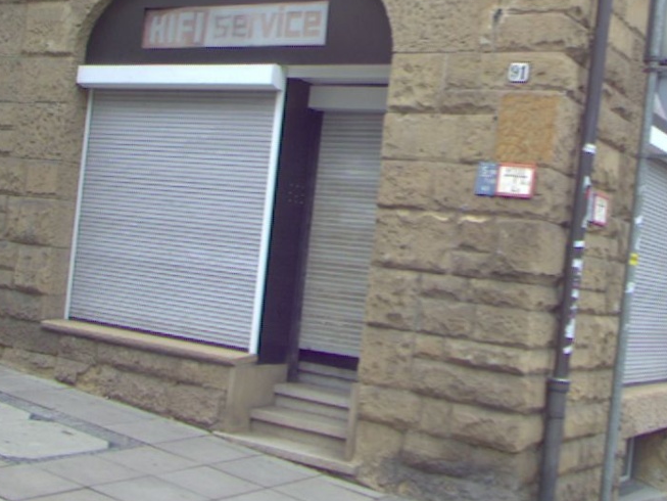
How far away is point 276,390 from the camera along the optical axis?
7.70 metres

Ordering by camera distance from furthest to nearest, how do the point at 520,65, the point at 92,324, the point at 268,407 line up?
the point at 92,324 > the point at 268,407 > the point at 520,65

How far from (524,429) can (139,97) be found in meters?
4.29

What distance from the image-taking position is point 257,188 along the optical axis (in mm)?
7694

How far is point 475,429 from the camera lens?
6.31 meters

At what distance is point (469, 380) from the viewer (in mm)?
6327

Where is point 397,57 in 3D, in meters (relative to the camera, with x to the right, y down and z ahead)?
(0.45, -1.28, 6.97)

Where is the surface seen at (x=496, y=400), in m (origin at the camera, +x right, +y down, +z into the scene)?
(1.02, 0.89, 6.20)

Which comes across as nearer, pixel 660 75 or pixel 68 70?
pixel 660 75

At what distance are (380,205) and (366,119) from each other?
0.67 meters

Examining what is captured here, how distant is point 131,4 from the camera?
8405 mm

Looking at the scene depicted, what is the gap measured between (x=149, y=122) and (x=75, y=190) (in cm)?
90

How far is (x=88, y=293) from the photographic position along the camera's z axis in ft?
28.3

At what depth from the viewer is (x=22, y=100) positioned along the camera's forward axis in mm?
8916

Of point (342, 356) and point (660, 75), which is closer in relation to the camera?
point (660, 75)

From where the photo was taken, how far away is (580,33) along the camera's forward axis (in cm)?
616

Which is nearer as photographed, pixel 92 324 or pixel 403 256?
pixel 403 256

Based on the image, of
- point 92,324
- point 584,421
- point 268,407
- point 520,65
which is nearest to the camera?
point 520,65

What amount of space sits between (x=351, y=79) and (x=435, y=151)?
107cm

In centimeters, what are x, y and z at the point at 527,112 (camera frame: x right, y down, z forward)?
(122, -83, 628)

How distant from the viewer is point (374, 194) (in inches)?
303

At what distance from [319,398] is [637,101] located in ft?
10.4

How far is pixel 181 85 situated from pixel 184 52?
0.25 metres
